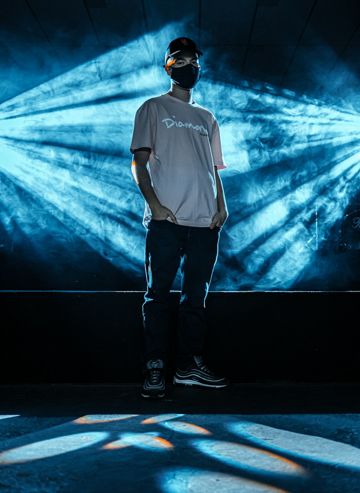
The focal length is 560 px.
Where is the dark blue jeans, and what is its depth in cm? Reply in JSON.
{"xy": [193, 287], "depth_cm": 279.6}
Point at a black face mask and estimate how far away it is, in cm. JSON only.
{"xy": [186, 76], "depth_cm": 288.9}
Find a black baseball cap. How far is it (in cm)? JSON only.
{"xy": [181, 47], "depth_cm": 289.1}
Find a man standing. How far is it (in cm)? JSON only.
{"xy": [179, 217], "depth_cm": 275.3}
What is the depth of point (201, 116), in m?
2.937
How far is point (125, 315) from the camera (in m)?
2.958
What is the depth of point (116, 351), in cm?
294.4
